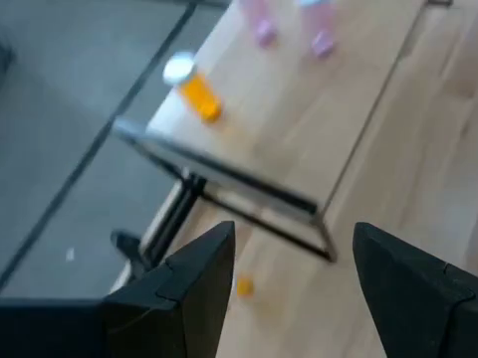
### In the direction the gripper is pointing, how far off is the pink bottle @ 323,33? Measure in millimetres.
203

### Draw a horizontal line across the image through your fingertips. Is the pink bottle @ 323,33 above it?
yes

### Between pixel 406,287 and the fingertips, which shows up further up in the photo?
the fingertips

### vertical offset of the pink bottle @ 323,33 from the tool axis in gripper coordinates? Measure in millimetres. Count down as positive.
-81

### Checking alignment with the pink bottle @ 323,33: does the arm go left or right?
right

